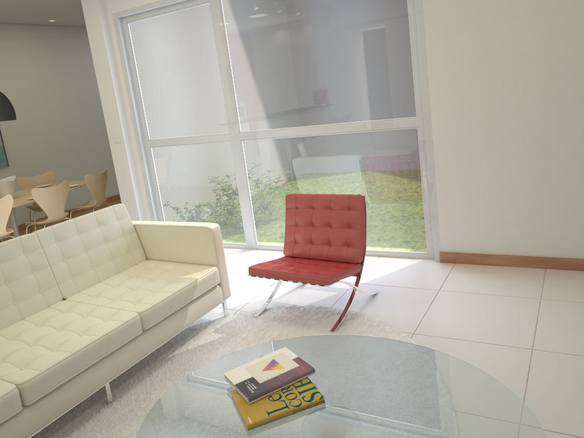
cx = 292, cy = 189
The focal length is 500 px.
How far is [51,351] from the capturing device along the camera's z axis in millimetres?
2751

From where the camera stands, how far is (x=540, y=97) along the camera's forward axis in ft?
12.3

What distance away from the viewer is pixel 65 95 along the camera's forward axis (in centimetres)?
872

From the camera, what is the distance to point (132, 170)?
5945 millimetres

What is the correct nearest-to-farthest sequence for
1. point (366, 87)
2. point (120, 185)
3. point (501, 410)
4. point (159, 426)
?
point (501, 410) < point (159, 426) < point (366, 87) < point (120, 185)

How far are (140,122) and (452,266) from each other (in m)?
3.77

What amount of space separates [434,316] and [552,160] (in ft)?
4.96

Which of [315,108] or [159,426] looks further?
[315,108]

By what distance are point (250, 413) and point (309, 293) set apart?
2157 mm

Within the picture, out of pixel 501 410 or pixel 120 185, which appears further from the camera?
pixel 120 185

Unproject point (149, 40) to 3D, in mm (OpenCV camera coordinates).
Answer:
(-1561, -1628, 5518)

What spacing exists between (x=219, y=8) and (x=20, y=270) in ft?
10.0

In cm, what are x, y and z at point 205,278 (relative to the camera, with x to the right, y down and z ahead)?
(-62, 63, 358)

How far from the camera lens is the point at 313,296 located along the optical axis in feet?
13.3

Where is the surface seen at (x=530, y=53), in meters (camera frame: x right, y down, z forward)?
(1.75, -1.00, 3.71)

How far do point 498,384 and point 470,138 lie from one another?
2452 millimetres

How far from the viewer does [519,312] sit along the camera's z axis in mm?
3373

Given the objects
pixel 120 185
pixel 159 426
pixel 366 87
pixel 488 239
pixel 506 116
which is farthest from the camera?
pixel 120 185

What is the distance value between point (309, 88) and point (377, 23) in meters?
0.85

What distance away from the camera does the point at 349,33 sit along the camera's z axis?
174 inches

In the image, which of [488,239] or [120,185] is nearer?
[488,239]

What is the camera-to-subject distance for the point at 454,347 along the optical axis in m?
3.06

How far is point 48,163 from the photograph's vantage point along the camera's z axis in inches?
332
